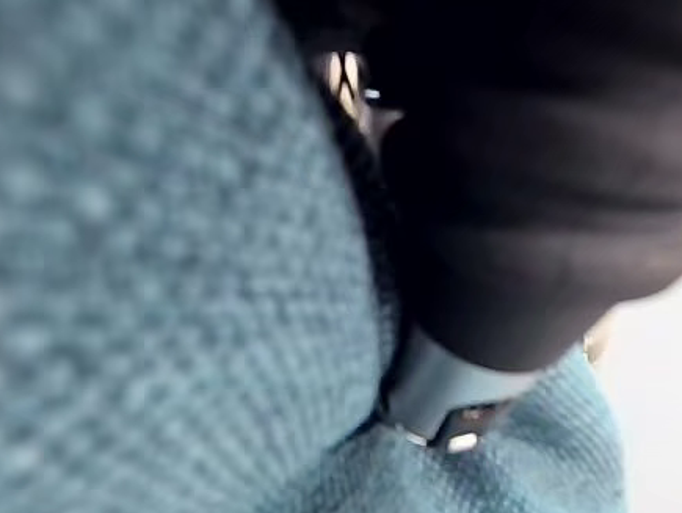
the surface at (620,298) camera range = 6.2 cm
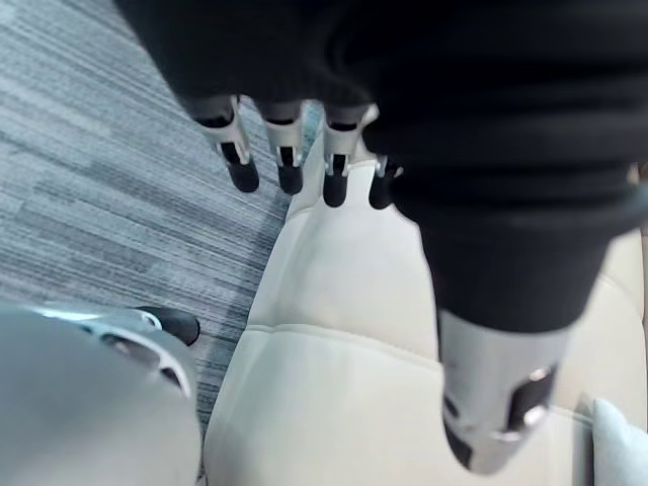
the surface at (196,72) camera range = 7.5 cm
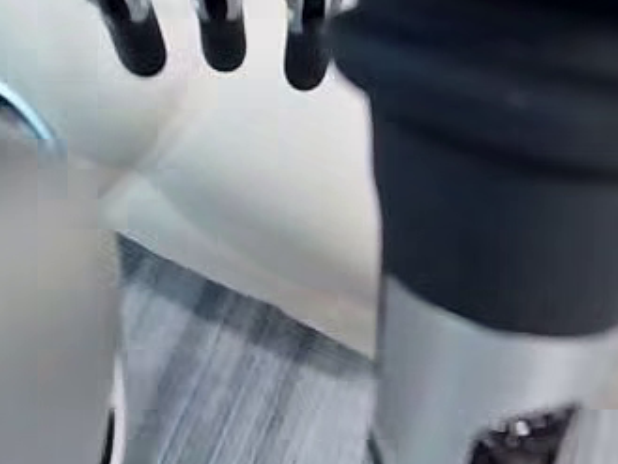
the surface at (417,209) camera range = 5.9 cm
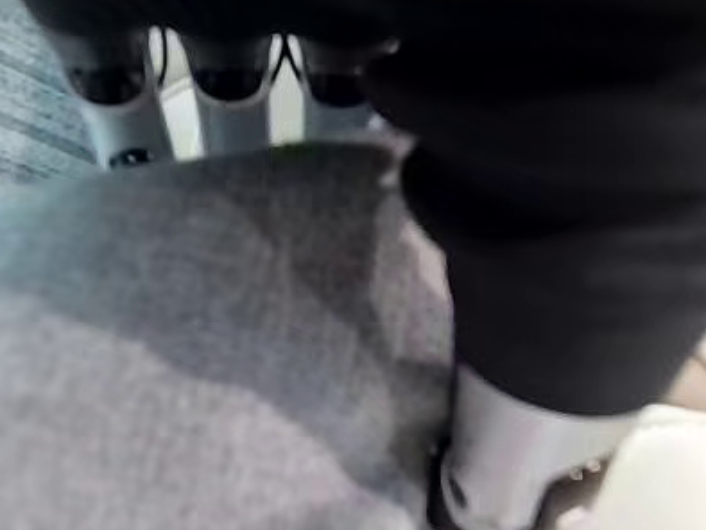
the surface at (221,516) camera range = 7.7 cm
